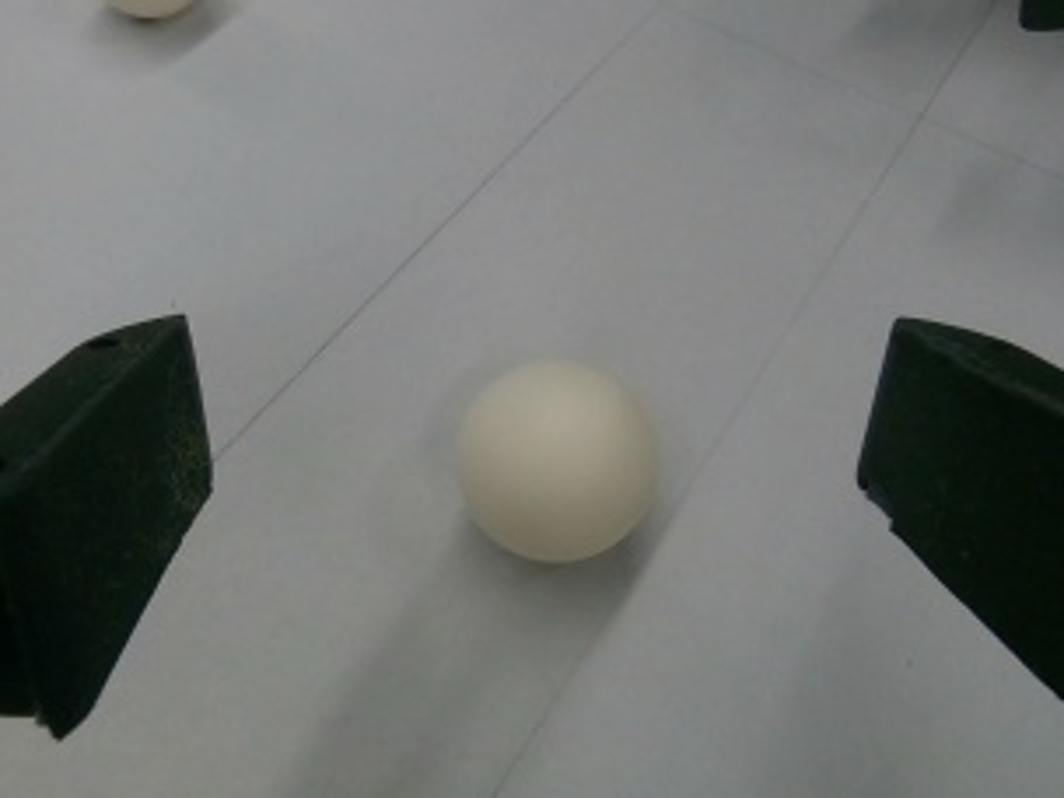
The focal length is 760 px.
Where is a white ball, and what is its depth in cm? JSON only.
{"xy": [554, 446], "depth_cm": 13.9}
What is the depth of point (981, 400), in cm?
7.6
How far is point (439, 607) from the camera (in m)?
0.159
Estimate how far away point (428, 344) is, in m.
0.191
